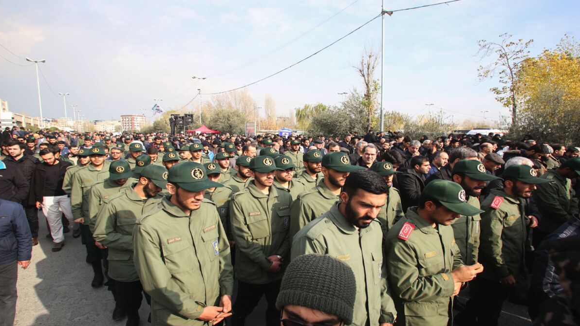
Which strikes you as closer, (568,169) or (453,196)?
(453,196)

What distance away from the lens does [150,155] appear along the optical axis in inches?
303

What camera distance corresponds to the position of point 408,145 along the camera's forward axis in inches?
371

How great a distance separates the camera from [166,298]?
2240 millimetres

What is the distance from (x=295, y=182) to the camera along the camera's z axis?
4.54 meters

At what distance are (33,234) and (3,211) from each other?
3.61 metres

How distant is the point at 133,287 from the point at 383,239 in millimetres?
2910

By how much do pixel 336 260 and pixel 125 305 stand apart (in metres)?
3.50

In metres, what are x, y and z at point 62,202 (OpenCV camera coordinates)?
(-4.91, 0.86, 6.27)

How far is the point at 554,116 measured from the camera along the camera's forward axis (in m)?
12.5

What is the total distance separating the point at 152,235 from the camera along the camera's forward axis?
2.28 m

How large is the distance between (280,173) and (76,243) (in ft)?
17.8

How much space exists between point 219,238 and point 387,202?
210cm

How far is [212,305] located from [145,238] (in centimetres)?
86

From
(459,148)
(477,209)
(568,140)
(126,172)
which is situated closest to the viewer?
(477,209)

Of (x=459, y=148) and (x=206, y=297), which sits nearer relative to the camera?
(x=206, y=297)

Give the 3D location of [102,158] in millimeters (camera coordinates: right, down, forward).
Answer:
(-3743, -81, 5834)

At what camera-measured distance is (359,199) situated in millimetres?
2062

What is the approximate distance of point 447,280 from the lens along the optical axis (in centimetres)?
230

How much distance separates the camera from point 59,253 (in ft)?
19.2

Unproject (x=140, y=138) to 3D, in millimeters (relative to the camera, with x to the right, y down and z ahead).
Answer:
(-9828, -1573, 19212)

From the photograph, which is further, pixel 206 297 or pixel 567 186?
pixel 567 186

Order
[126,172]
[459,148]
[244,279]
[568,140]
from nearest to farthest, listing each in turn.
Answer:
[244,279], [126,172], [459,148], [568,140]
